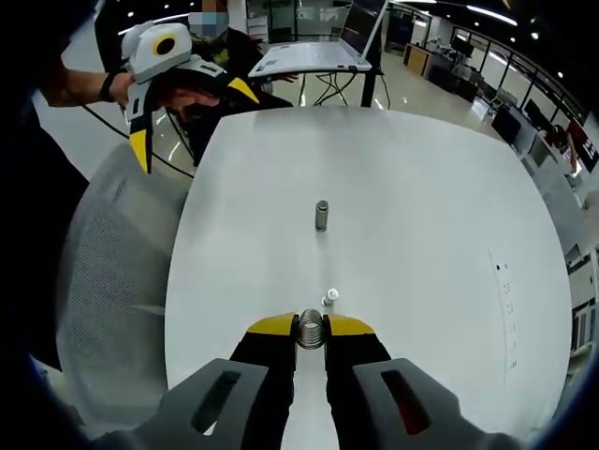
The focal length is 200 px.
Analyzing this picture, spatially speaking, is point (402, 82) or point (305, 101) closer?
point (305, 101)

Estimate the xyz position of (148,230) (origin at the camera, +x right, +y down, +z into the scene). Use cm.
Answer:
(-27.0, 0.1, 25.6)

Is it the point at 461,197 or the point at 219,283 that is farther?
the point at 461,197

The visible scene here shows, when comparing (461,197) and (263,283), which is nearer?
(263,283)

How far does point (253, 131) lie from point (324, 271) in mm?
353

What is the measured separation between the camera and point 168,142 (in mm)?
1674

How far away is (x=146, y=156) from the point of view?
0.132 metres

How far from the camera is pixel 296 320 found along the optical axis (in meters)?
0.108

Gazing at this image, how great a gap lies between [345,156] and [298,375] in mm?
370

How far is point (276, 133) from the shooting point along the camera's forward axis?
0.401 meters

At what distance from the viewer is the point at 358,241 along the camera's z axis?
27.5 cm

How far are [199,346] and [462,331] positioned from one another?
378 mm

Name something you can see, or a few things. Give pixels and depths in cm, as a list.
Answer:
- sprung pin (322,214): 24.2 cm
- small spring (311,330): 10.3 cm

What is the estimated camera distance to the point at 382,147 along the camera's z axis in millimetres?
379

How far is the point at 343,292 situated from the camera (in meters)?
0.242

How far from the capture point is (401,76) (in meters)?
2.633

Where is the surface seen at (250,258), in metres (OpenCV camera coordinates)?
(-0.079, 0.040, 0.264)

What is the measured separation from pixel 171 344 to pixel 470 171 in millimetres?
704
